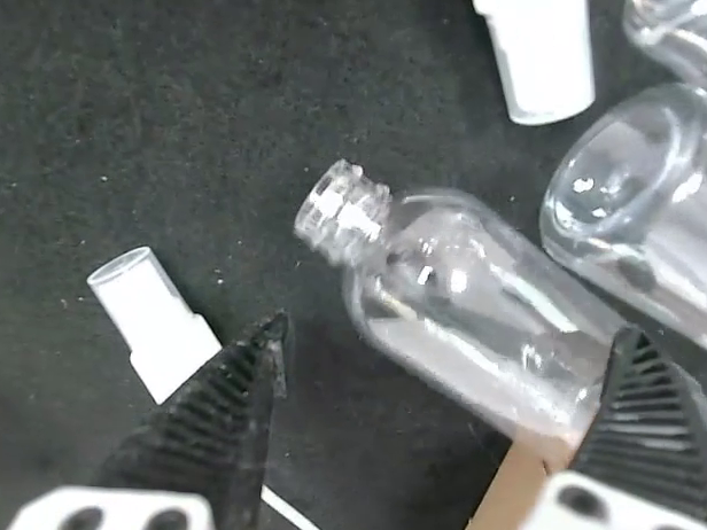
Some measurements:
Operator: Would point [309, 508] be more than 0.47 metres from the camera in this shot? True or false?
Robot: False.
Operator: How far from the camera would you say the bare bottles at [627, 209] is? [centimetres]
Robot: Around 13.3 centimetres.
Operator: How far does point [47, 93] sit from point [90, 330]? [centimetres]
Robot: Around 7.0 centimetres.
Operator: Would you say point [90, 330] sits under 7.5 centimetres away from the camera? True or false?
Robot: False.
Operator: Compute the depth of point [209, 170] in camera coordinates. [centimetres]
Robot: Around 13.1 centimetres.
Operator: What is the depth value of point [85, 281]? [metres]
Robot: Around 0.146 metres.
